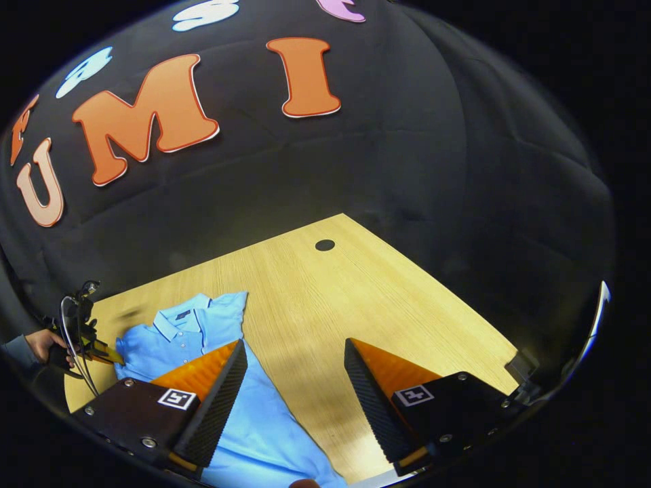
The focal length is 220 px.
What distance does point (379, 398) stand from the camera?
0.071 meters

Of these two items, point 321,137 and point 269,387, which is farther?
point 321,137

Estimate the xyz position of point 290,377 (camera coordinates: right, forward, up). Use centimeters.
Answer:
(-4.4, 26.9, -23.0)

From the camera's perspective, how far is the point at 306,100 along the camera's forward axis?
40.0cm

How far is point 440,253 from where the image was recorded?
0.735m

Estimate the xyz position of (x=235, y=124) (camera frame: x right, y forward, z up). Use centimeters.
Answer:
(-18.4, 38.1, 30.3)

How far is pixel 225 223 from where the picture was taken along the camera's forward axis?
0.534m

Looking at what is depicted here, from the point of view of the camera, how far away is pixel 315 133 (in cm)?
47.4

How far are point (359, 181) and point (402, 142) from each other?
0.198m

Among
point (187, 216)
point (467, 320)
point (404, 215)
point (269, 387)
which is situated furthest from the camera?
point (404, 215)

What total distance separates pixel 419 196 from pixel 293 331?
567 mm

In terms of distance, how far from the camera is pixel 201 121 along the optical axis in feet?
1.119

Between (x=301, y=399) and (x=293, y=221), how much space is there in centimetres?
51.6

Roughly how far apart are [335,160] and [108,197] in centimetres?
61.3

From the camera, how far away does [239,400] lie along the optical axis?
0.224 m

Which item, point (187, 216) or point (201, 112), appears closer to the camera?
point (201, 112)

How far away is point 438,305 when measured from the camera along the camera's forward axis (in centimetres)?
35.3

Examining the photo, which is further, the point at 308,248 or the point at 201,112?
the point at 308,248

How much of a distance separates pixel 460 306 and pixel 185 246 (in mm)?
680

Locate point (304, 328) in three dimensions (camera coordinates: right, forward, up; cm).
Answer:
(-3.3, 35.3, -16.7)

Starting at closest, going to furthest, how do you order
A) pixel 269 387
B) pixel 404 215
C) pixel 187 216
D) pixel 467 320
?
pixel 269 387
pixel 467 320
pixel 187 216
pixel 404 215

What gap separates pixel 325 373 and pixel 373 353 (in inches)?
8.41

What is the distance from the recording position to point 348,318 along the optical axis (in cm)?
36.3
